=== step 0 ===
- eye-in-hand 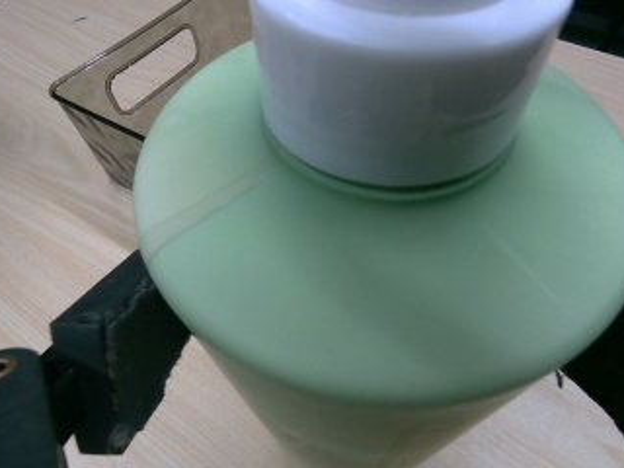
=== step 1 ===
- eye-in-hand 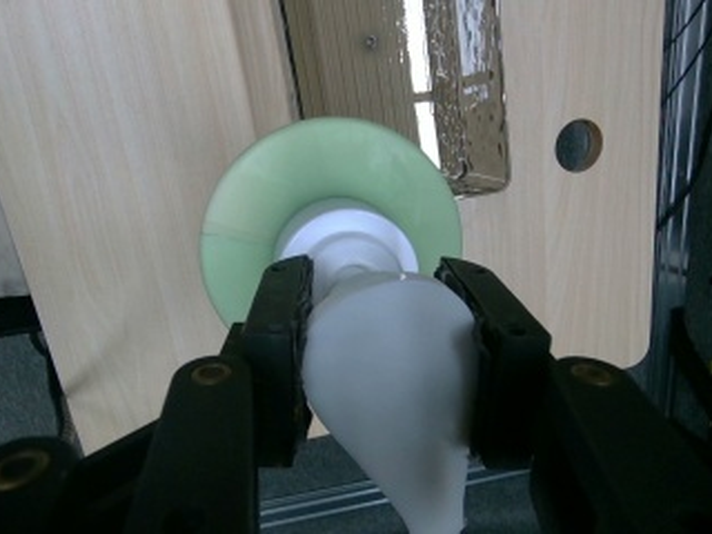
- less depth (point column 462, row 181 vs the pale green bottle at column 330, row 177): The pale green bottle at column 330, row 177
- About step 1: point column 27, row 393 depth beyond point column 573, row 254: 53.1 cm
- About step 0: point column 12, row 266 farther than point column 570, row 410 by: 6.7 cm
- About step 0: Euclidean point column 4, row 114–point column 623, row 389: 45.2 cm
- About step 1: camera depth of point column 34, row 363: 101.7 cm
